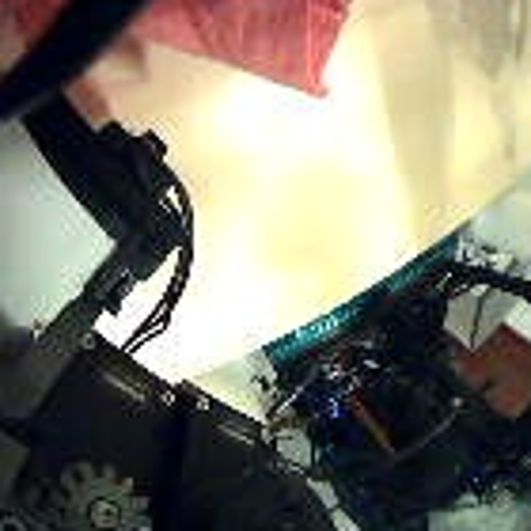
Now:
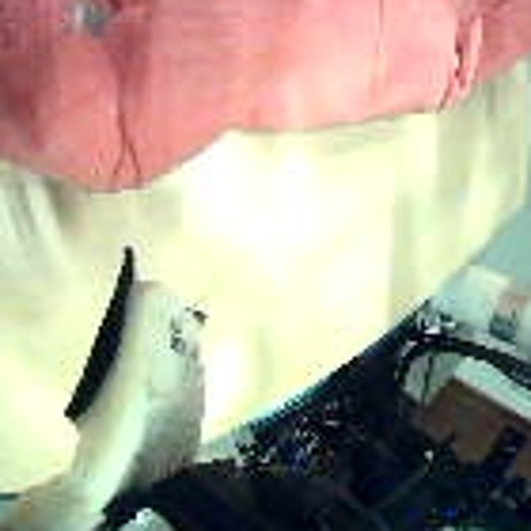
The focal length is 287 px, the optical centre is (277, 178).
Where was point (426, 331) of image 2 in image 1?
[468, 263]
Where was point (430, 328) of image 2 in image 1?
[472, 260]
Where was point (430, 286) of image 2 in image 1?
[467, 198]
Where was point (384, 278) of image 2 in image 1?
[412, 182]
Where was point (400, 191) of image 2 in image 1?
[417, 75]
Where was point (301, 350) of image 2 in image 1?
[309, 264]
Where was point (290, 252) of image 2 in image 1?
[276, 138]
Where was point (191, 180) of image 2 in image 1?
[145, 54]
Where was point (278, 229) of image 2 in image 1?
[258, 109]
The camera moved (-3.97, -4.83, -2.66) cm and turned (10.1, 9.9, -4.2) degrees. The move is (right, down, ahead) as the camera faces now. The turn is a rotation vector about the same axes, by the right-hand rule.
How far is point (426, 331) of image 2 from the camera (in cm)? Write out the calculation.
Same point in image 1: (468, 263)
Lens distortion: too large to triangulate
Depth ≈ 43.6 cm
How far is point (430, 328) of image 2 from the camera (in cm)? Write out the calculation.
Same point in image 1: (472, 260)
Lens distortion: too large to triangulate
Depth ≈ 43.5 cm
